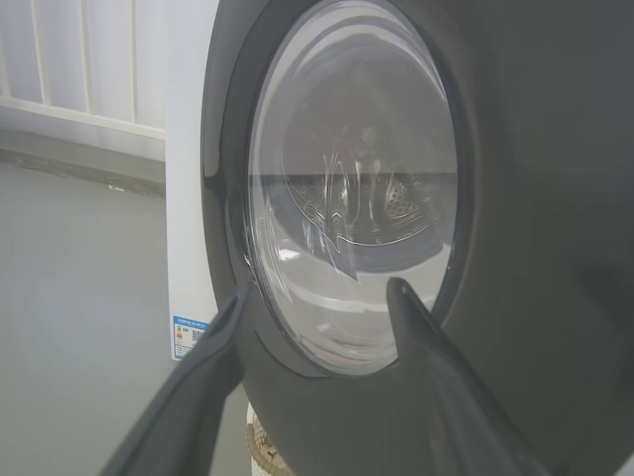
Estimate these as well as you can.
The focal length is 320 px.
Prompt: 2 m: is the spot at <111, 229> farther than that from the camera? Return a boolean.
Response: false

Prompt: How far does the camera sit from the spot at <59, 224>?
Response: about 1.092 m

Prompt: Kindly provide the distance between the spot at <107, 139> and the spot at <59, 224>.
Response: about 0.610 m

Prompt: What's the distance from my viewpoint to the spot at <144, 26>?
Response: about 1.239 m

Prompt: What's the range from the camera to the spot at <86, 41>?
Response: about 1.266 m

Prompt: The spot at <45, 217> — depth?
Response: about 1.119 m

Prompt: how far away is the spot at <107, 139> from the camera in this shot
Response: about 1.533 m

